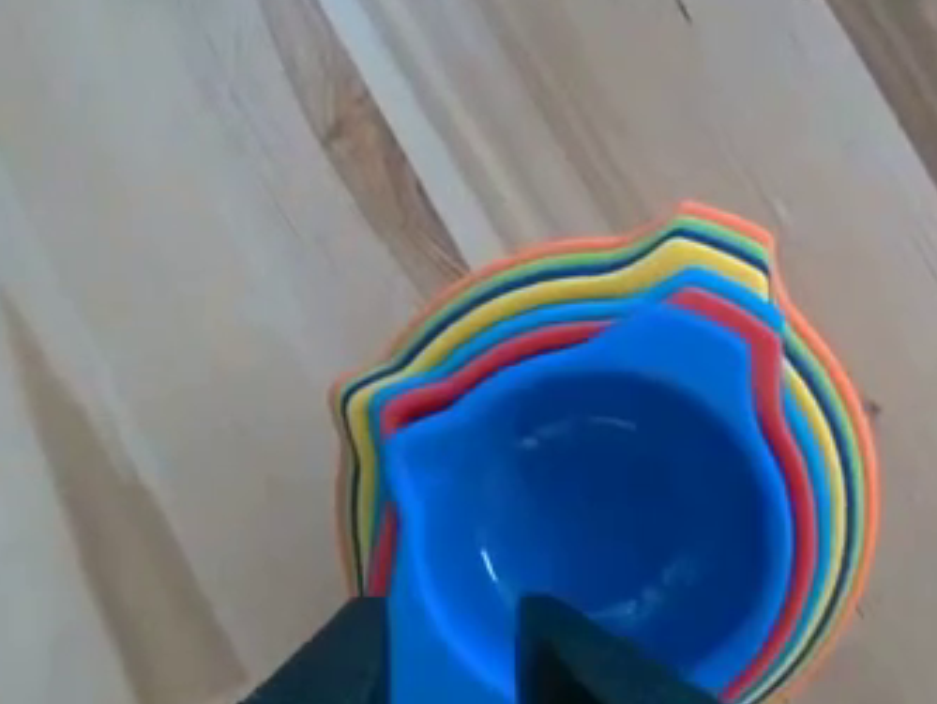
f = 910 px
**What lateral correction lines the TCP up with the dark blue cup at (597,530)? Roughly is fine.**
2 cm right or so.

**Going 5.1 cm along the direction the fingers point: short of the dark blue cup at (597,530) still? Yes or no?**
no

